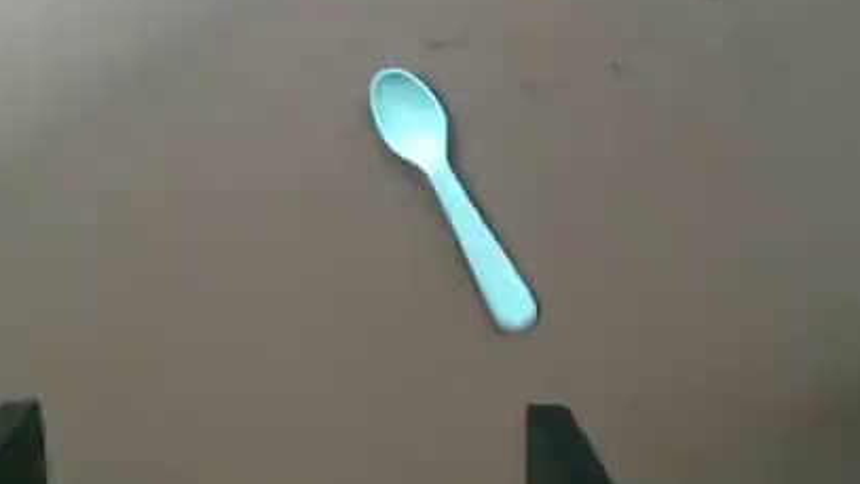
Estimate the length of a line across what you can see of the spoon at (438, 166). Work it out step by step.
True size ~ 15.8 cm
Edge pixels: (380, 71), (534, 321)
Size in the image = sqrt((534 - 380)**2 + (321 - 71)**2) = 294 px
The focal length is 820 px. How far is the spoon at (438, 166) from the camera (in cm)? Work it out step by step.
Depth = focal length * true size / size in the image = 820 * 15.8 / 294 = 44.1 cm
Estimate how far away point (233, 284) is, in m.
0.455
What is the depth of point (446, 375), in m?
0.456
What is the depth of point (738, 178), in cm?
41.6
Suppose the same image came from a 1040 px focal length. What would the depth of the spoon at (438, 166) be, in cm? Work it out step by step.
Depth = focal length * true size / size in the image = 1040 * 15.8 / 294 = 55.9 cm
